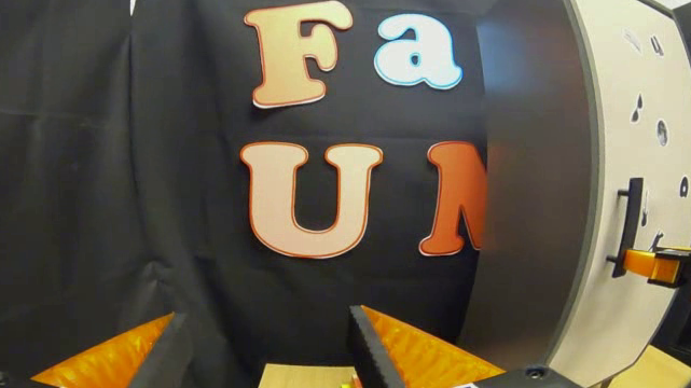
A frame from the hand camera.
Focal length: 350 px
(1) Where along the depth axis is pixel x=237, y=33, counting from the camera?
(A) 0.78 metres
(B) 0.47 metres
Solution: A
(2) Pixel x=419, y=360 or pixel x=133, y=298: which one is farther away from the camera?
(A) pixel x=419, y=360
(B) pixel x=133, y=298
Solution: B
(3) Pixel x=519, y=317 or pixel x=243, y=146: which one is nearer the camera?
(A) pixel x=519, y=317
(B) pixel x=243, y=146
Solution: A
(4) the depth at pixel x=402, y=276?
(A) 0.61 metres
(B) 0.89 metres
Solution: B
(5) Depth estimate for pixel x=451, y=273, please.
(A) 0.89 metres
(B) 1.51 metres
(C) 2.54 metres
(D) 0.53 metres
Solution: A
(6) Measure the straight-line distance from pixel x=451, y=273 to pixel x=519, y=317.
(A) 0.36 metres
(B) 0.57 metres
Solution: A
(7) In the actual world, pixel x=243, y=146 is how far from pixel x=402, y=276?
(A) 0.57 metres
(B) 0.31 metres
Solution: A
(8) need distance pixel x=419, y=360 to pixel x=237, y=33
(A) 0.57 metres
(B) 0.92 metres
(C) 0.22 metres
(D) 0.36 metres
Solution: B
